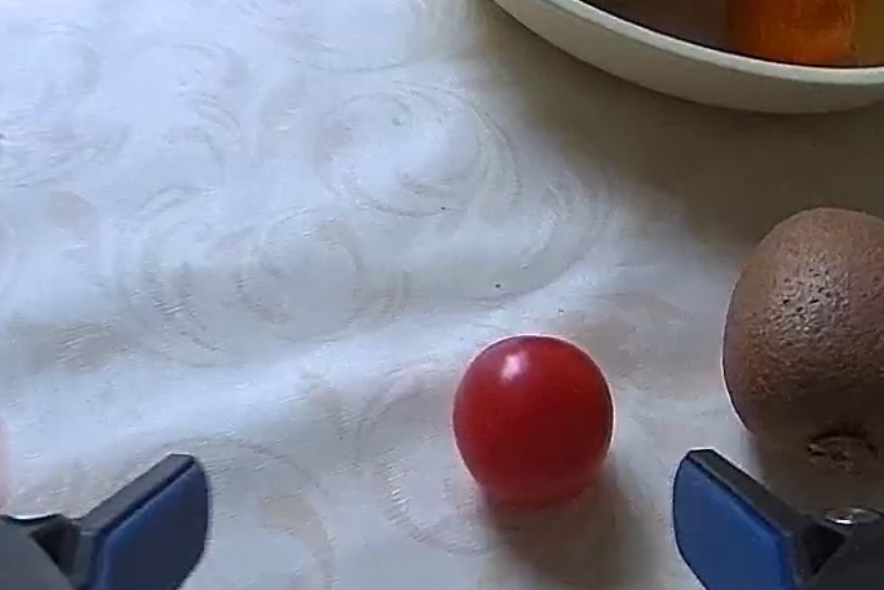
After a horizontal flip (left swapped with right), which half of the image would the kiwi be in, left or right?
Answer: Left
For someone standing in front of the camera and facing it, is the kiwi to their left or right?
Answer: Left
